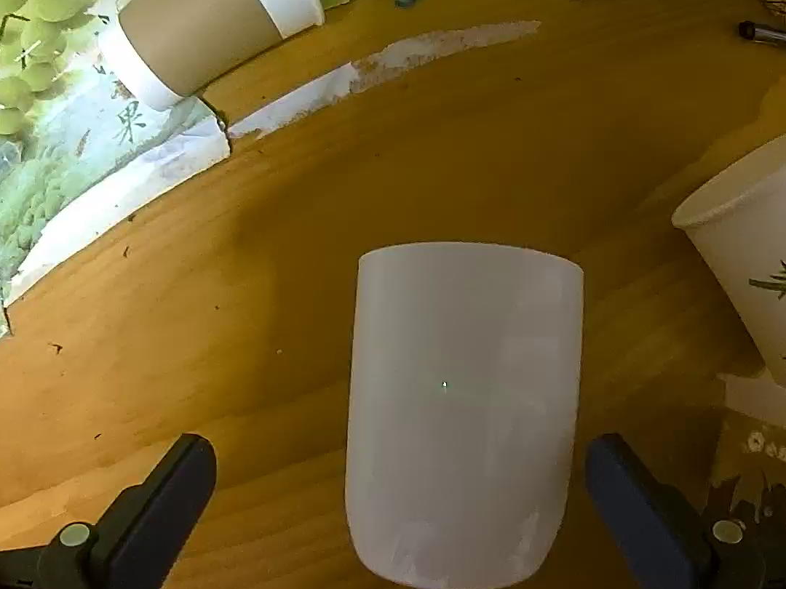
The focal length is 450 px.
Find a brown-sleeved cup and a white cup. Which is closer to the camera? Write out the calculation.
Brown-sleeved cup: pixel (217, 18), depth ≈ 13.3 cm
White cup: pixel (461, 414), depth ≈ 10.1 cm
Depths: 10.1 < 13.3
Answer: white cup
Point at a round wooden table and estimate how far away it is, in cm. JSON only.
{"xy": [541, 131], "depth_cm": 16.7}
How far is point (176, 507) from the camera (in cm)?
8.6
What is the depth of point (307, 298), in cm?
16.1
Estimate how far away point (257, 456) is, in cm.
15.3
